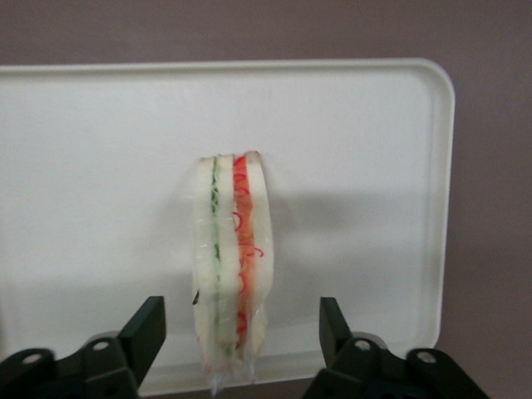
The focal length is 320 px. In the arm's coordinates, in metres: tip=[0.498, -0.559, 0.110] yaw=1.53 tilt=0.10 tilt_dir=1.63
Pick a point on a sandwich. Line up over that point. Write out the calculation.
Sandwich: pixel (231, 258)
Spot straight below the gripper: (242, 280)
Gap right in the picture ≈ -0.006 m
Gap up in the picture ≈ 0.014 m
Picture right, in the arm's axes = (cos(yaw), sin(yaw)) = (cos(1.53), sin(1.53)) = (0.041, 0.999)
Picture up, in the arm's axes = (-sin(yaw), cos(yaw)) = (-0.999, 0.041)
Move = gap right × picture right + gap up × picture up = -0.006 × (0.041, 0.999) + 0.014 × (-0.999, 0.041) = (-0.014, -0.005) m
Target = tip + move = (0.498, -0.559) + (-0.014, -0.005) = (0.484, -0.564) m
Distance to move = √((-0.014)² + (-0.005)²) = 0.015 m
Lined up to begin with (within 0.02 m)? 0.015 < 0.02, so yes
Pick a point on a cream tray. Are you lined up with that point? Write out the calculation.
Cream tray: pixel (100, 166)
Spot straight below the gripper: (242, 280)
Gap right in the picture ≈ -0.104 m
Gap up in the picture ≈ 0.070 m
Picture right, in the arm's axes = (cos(yaw), sin(yaw)) = (cos(1.53), sin(1.53)) = (0.041, 0.999)
Picture up, in the arm's axes = (-sin(yaw), cos(yaw)) = (-0.999, 0.041)
Move = gap right × picture right + gap up × picture up = -0.104 × (0.041, 0.999) + 0.070 × (-0.999, 0.041) = (-0.074, -0.101) m
Target = tip + move = (0.498, -0.559) + (-0.074, -0.101) = (0.424, -0.660) m
Distance to move = √((-0.074)² + (-0.101)²) = 0.125 m
Lined up (within 0.02 m)? 0.125 ≥ 0.02, so no
